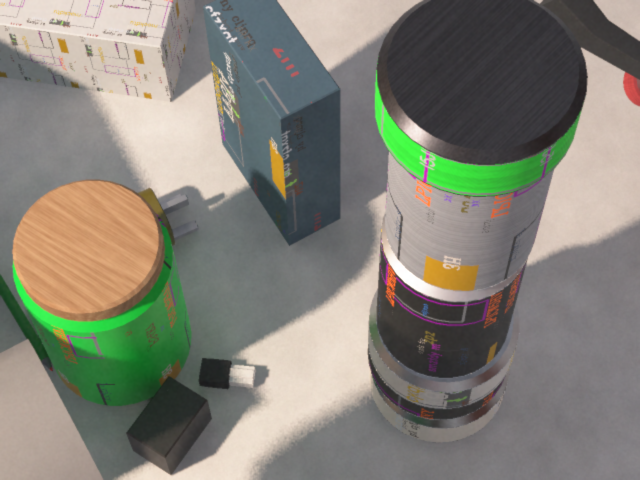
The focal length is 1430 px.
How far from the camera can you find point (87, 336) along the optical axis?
2.582 feet

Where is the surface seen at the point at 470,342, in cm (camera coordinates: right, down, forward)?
(7.8, 5.3, 73.8)

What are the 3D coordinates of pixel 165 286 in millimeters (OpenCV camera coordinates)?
(-86, 26, 795)

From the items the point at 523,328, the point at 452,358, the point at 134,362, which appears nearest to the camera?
the point at 452,358

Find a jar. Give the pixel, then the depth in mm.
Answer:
[103, 291], 771 mm

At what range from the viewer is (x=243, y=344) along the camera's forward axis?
90.9 centimetres

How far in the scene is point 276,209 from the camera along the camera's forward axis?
0.92 metres

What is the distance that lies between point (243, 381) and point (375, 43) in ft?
0.90

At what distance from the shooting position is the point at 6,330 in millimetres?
915

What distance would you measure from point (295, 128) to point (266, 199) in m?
0.12

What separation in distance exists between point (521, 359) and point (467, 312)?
0.21m

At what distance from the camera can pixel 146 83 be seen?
3.199 feet

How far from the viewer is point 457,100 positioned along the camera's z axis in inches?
22.25

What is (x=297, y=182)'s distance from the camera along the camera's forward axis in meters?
0.87

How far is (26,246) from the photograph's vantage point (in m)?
0.78

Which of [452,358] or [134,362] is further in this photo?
[134,362]

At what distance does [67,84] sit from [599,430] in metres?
0.43

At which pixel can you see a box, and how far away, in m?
(276, 113), 0.801 m

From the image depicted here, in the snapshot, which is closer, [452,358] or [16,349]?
[16,349]
